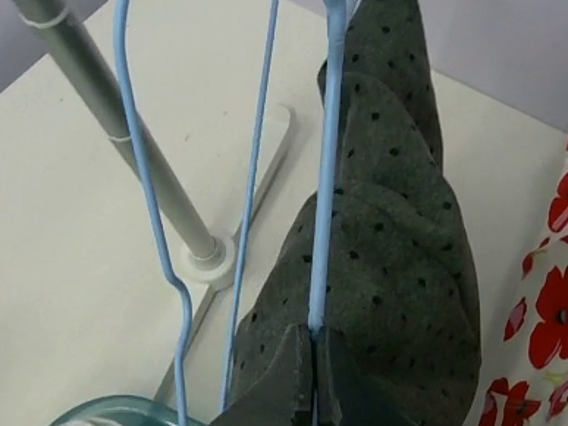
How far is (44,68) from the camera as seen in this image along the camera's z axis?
768mm

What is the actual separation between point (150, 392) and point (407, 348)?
1.147 feet

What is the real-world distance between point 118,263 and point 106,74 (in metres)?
0.331

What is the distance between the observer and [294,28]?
74.3cm

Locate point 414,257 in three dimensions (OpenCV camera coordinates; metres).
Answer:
(0.057, 0.019, 0.245)

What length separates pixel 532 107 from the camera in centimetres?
62.0

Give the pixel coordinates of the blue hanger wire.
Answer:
(330, 128)

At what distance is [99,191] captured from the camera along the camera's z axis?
657mm

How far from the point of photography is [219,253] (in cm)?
56.8

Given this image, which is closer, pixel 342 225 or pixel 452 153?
pixel 342 225

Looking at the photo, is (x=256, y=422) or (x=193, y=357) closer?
(x=256, y=422)

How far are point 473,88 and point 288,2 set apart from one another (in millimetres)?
269

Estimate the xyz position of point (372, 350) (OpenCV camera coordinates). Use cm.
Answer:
(3.5, 5.4, 22.1)

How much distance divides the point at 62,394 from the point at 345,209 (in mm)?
420

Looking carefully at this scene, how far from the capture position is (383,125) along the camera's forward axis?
27.5 centimetres

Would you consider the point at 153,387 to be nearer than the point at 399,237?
No

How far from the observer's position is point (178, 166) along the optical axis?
2.168 ft

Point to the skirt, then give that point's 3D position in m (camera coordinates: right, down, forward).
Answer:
[397, 231], at (0.049, 0.008, 0.245)

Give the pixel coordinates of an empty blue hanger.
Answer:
(147, 172)

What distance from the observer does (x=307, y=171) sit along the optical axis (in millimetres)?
634
